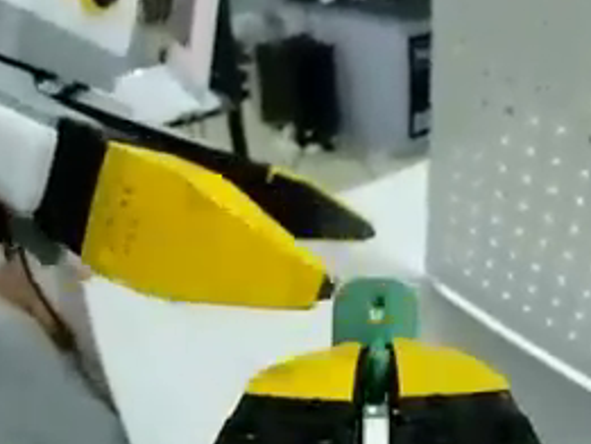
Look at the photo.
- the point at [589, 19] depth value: 250 mm
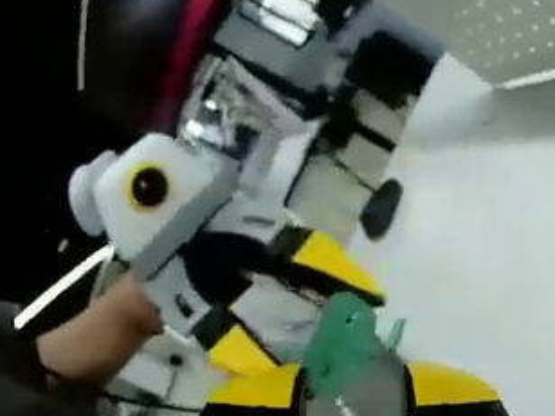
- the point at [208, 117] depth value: 5083 mm
